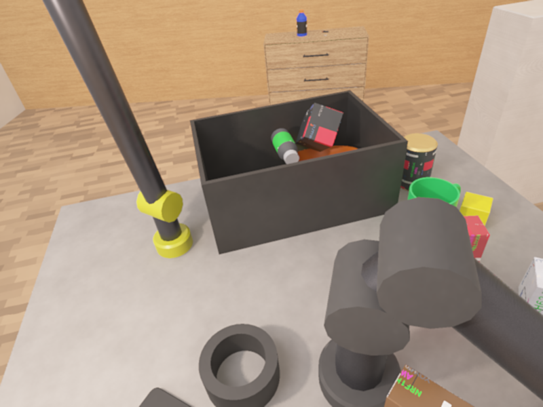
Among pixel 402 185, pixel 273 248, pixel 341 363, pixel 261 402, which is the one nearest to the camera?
pixel 341 363

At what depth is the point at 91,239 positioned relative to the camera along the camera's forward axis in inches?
31.30

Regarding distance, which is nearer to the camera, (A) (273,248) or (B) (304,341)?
(B) (304,341)

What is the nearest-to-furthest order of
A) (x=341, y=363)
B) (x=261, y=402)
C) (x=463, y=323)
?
(x=463, y=323)
(x=341, y=363)
(x=261, y=402)

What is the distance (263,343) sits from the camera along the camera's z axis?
520 millimetres

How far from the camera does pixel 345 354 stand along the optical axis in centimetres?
43.6

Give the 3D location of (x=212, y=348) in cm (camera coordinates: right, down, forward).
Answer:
(-8.4, 20.4, 52.1)

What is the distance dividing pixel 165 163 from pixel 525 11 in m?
2.240

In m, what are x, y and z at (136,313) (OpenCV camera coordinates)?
(-0.232, 0.190, 0.636)

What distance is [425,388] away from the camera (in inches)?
12.78

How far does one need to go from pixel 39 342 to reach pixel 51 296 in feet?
0.315

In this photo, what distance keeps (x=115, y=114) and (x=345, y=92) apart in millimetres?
535

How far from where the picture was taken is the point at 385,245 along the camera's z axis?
0.341 metres

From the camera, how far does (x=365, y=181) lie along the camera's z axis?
70.7 centimetres

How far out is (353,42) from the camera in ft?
7.301

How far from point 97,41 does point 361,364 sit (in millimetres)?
519

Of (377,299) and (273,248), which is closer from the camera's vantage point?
(377,299)

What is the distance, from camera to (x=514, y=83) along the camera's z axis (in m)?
1.534

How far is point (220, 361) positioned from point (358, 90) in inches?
86.53

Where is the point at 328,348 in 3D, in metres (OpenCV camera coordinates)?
(0.080, 0.204, 0.520)

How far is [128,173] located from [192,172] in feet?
1.565

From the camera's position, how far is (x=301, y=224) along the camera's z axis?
2.406ft
